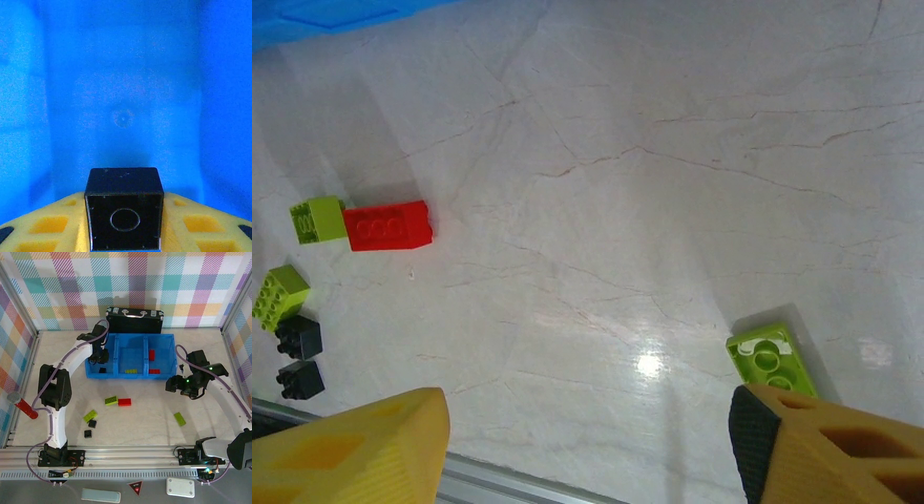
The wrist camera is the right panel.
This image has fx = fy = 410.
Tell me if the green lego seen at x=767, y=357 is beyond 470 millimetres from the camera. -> no
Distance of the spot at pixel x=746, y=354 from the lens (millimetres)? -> about 221 millimetres
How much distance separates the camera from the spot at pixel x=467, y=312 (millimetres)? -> about 309 millimetres
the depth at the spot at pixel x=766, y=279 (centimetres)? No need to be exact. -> about 22 centimetres
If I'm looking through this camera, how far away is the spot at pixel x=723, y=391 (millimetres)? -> about 243 millimetres
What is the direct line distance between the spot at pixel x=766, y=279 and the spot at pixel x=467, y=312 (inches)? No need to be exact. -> about 8 inches
